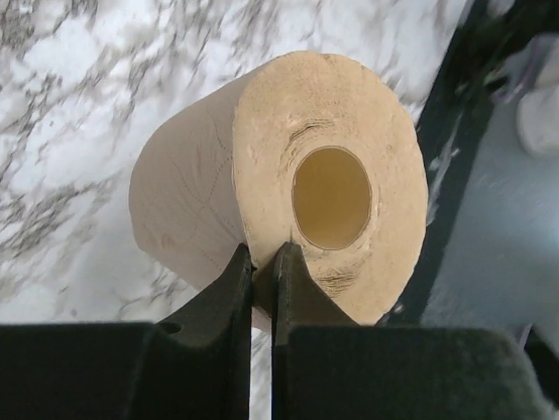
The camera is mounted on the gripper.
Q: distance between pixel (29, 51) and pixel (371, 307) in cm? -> I'd say 31.8 centimetres.
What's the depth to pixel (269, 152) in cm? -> Maybe 14.0 centimetres.
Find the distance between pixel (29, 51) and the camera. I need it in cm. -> Approximately 30.7 centimetres.
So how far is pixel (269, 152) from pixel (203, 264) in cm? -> Approximately 5.4 centimetres.
